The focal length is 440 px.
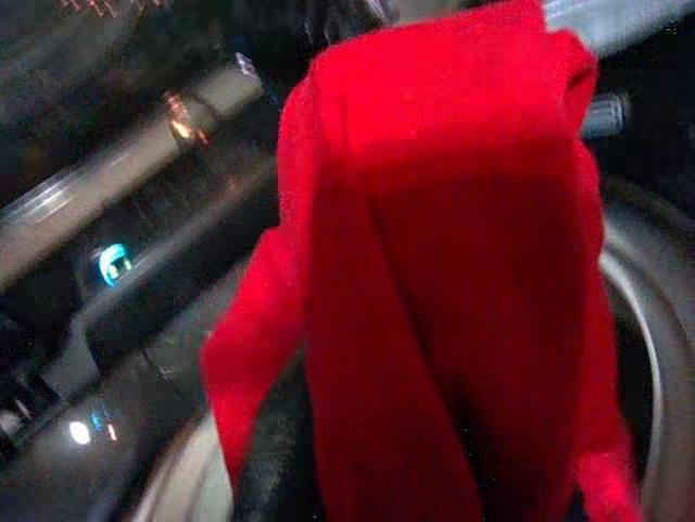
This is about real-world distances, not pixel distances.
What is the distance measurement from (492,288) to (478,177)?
1.5 cm

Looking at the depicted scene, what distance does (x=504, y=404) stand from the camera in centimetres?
6.2

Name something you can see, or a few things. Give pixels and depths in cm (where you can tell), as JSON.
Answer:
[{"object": "red garment", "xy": [434, 272], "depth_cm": 5.9}, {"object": "drum", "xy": [652, 359]}]

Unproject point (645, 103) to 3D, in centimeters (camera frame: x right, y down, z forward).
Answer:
(15.8, -8.4, 23.4)

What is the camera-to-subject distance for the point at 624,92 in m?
0.24

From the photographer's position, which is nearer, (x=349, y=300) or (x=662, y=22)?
(x=349, y=300)

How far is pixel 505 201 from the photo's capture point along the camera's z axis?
0.188ft

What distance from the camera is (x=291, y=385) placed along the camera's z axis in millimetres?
64

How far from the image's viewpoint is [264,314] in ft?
0.29

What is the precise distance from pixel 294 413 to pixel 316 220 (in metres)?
0.03

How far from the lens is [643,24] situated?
8.69 inches

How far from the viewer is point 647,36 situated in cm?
22.0

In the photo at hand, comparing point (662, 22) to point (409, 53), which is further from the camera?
point (662, 22)

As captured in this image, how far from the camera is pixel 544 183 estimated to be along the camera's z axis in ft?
0.18

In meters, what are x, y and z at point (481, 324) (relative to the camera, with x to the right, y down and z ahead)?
(0.018, 0.009, 0.060)

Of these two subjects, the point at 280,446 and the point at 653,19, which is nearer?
the point at 280,446
